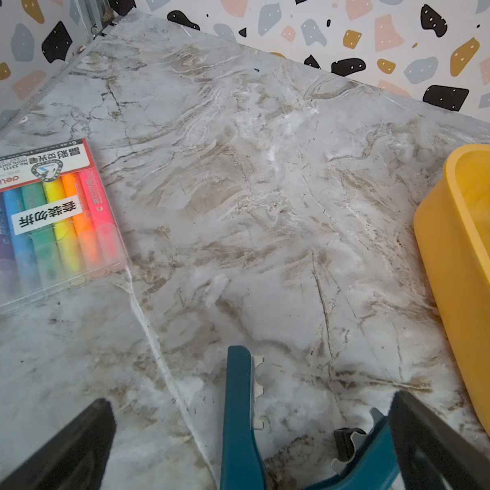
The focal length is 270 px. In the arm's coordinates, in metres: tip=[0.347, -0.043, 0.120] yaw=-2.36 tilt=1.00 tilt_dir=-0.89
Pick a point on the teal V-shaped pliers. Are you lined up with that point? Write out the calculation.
Teal V-shaped pliers: pixel (239, 407)
Going straight down, the gripper lands at: (227, 416)
Error right in the picture ≈ 0.007 m
Error up in the picture ≈ 0.004 m
Picture right, in the arm's axes = (cos(yaw), sin(yaw)) = (cos(-2.36), sin(-2.36)) = (-0.710, -0.704)
Picture up, in the arm's axes = (-sin(yaw), cos(yaw)) = (0.704, -0.710)
Move = error right · picture right + error up · picture up = 0.007 · (-0.710, -0.704) + 0.004 · (0.704, -0.710) = (-0.002, -0.008) m
New position = tip + move = (0.347, -0.043) + (-0.002, -0.008) = (0.345, -0.051) m
Length of the move = √((-0.002)² + (-0.008)²) = 0.008 m
Lined up (within 0.02 m)? 0.008 < 0.02, so yes
